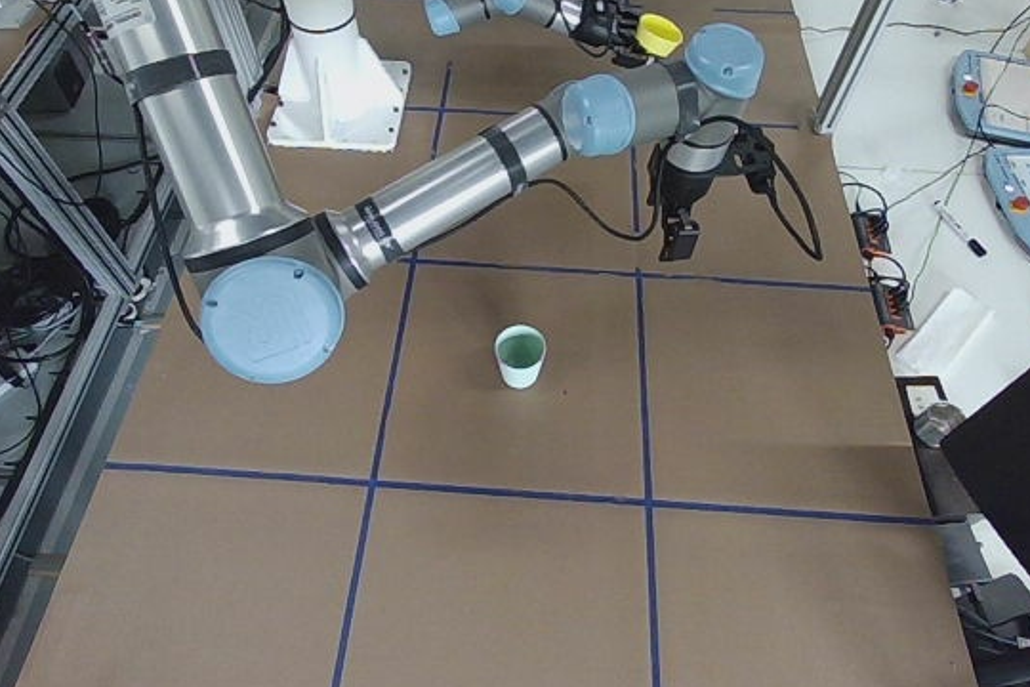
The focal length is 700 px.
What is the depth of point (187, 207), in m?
0.604
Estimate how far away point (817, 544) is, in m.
0.973
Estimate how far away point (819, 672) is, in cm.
88.4
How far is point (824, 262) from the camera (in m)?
1.253
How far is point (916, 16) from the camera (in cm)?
185.5
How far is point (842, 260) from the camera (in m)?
1.255
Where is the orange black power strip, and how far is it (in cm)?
(885, 281), 130.6 cm
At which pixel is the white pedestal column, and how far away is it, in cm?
(332, 88), 136.9 cm
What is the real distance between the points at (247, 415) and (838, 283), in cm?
100.8
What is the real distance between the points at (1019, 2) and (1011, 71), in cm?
25.7
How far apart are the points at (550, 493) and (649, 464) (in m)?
0.153
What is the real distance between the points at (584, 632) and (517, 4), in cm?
97.6
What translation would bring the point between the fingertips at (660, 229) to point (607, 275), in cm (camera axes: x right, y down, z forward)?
-3.3, 5.8, 27.4
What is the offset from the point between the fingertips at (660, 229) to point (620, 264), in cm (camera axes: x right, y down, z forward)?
-0.7, 3.7, 29.5
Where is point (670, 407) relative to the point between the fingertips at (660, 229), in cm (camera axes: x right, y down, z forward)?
4.4, 26.4, 13.2
